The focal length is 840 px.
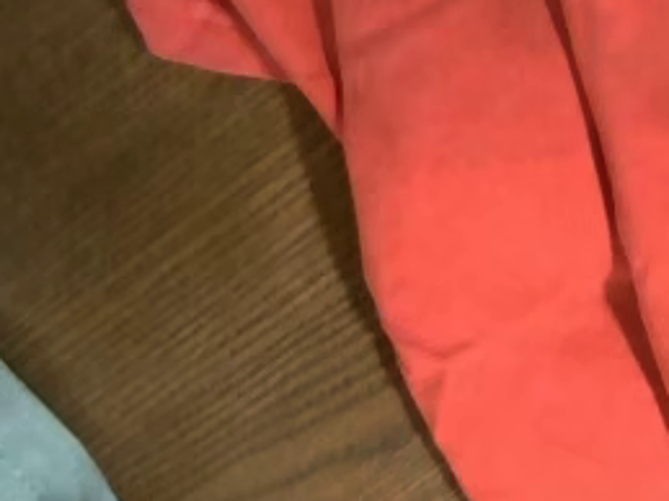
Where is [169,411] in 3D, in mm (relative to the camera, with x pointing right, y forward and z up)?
(-37, 203, -38)

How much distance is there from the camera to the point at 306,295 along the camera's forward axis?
7.83 inches

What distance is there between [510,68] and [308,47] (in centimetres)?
4.2

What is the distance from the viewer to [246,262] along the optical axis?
19.9cm

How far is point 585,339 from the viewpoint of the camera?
0.19 metres

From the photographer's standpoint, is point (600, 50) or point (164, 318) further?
point (164, 318)

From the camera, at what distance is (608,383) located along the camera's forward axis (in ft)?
0.62

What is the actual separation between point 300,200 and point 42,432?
79mm

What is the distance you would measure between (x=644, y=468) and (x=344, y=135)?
0.10 m

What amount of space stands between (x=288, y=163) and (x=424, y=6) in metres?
0.05

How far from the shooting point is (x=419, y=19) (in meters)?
0.17

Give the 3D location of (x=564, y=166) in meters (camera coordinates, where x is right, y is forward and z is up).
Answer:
(0.049, 0.177, 0.018)

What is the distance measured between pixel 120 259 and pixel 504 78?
0.09 m

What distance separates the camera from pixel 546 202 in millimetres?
179

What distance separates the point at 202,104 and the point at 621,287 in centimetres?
10.2

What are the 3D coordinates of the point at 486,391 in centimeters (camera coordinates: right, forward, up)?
(3.5, 18.9, -3.2)

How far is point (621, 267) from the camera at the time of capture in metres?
0.18

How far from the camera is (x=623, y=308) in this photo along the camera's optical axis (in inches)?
7.41

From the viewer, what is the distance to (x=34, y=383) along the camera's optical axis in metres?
0.20

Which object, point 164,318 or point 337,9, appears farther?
point 164,318
